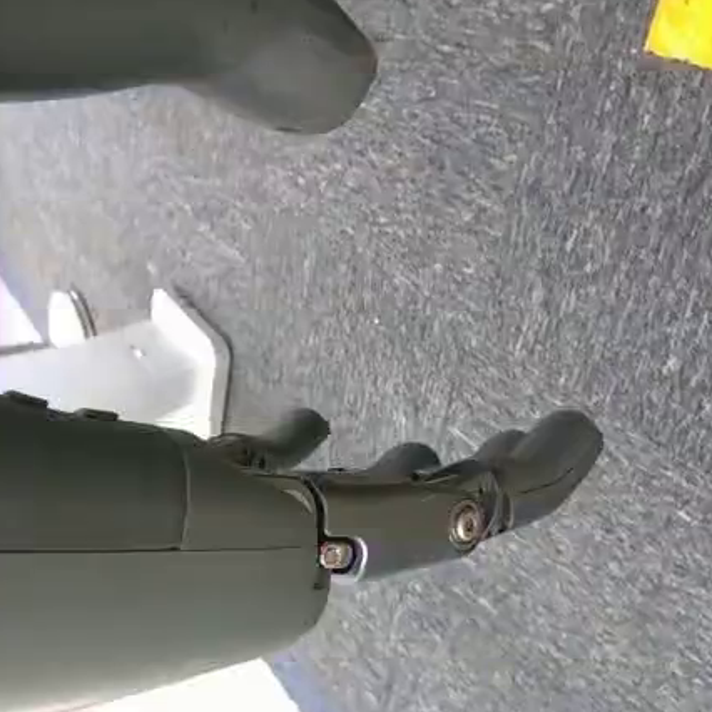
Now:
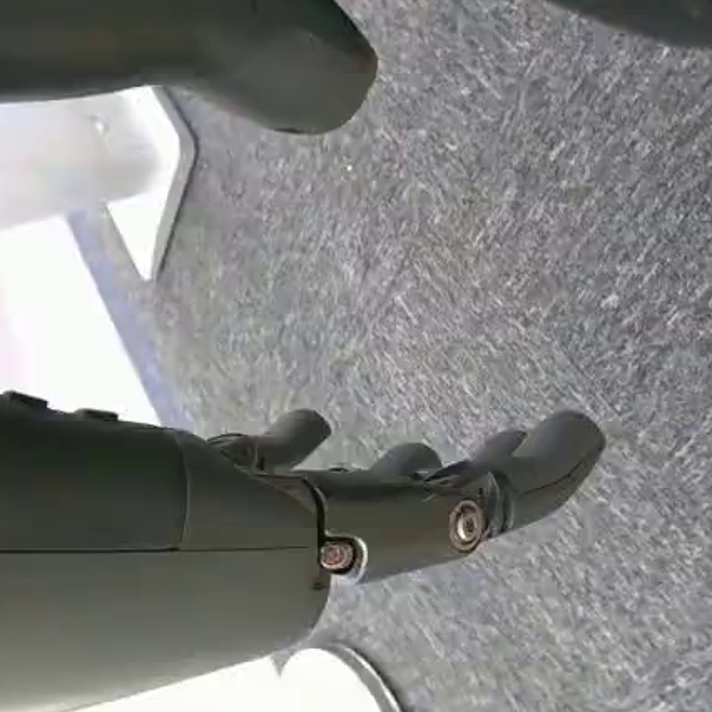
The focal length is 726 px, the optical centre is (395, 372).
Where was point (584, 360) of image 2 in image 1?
[663, 433]
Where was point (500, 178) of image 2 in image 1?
[524, 282]
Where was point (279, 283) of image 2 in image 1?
[335, 452]
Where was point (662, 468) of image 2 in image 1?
out of view
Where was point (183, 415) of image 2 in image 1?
hidden
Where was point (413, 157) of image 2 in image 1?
[435, 291]
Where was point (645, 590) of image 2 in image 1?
out of view
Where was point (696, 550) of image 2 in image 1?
out of view
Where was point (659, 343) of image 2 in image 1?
out of view
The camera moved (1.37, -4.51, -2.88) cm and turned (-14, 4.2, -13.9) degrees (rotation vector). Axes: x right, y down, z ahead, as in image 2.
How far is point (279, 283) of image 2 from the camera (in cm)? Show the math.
Same point in image 1: (335, 452)
Lens distortion: small
With the camera's turn undone = (335, 452) rotated by (14, -4.2, 13.9) degrees = (285, 252)
Parallax in y = 252 - 283 = -31 px
Pixels from centre = 252 - 372 = -120 px
Depth = (focal length × move down - pixels from centre × move ahead) / parallax = (726 × (-4.51) - (-120) × (-2.88)) / (-31) = (-3274.26 - 345.6) / (-31) = -3619.86 / (-31) = 116.8 cm
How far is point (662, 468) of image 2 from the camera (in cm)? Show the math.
Same point in image 1: out of view, so can't triangulate
Depth ≈ 68.0 cm
